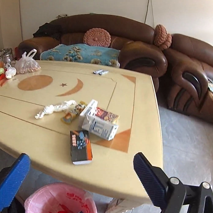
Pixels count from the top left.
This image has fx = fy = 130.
How far away from the viewer does the spot at 168,102 sit (centimeters)?
=> The camera is 136.8 centimetres from the spot at 168,102.
Estimate the true distance between the spot at 9,56 and the black box at 81,147. (Unit: centimeters)
=> roughly 94.3 centimetres
Estimate depth: the black box at 81,147. (Unit: centimeters)
=> About 30.7 centimetres from the camera.
The spot at 88,177 or the spot at 44,195, which one's closer?
=> That's the spot at 88,177.
